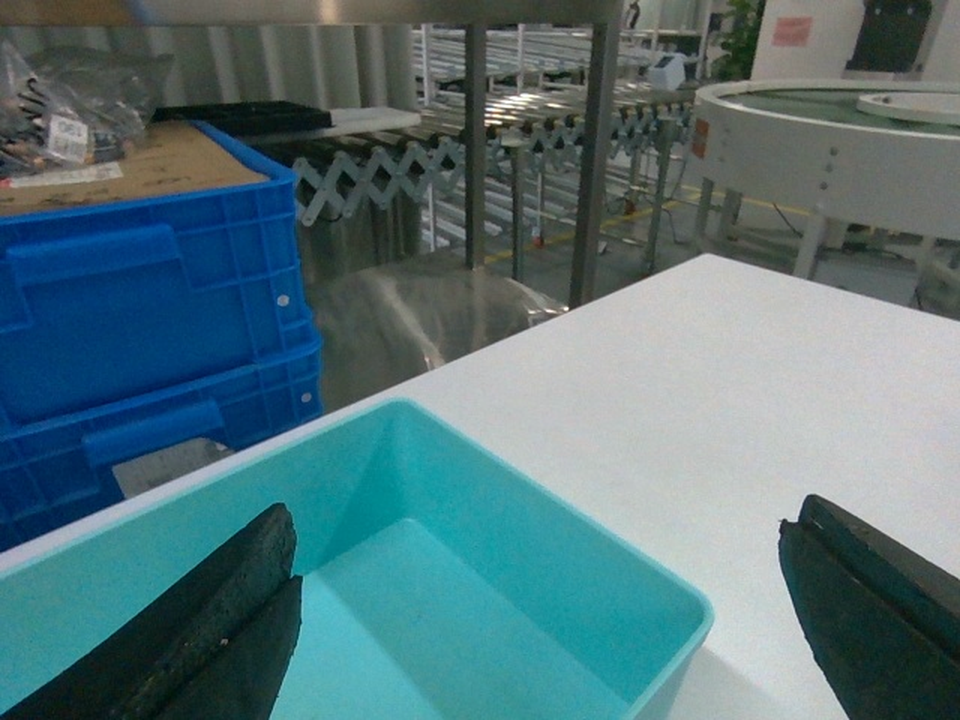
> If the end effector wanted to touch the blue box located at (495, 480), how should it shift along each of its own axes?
0.7 cm to the left, 15.7 cm down, 19.2 cm forward.
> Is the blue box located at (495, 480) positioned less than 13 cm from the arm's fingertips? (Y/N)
N.
